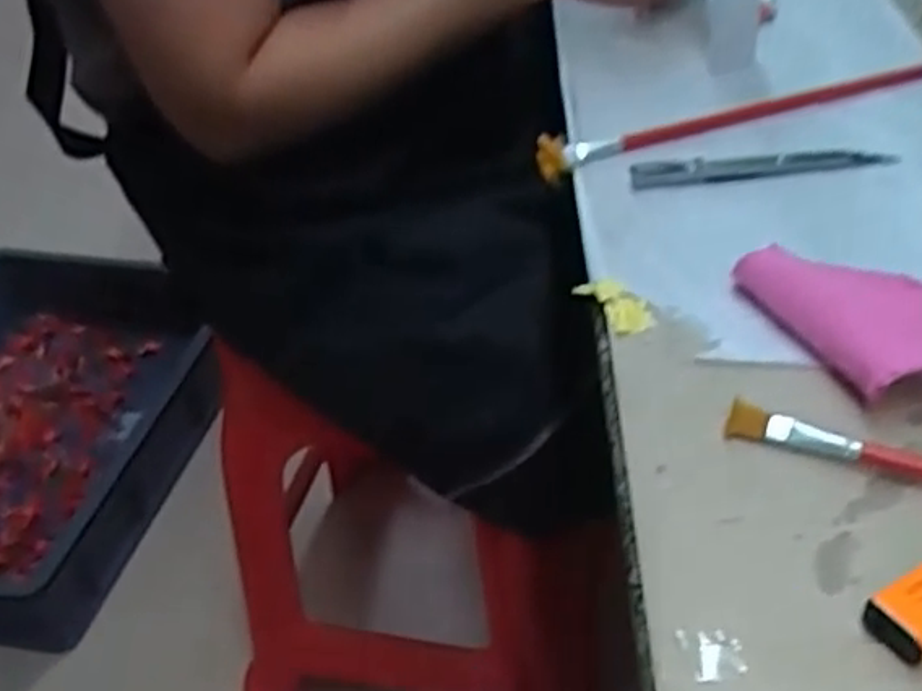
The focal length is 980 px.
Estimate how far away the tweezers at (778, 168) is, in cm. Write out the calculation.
Edges: (629, 176), (886, 154)
Physical size parallel to the image plane ≈ 13.4 cm
Size in the image = √((886 − 629)² + (176 − 154)²) = 258 px
Distance from the camera = focal length × physical size / size in the image = 980 × 13.4 / 258 = 50.9 cm
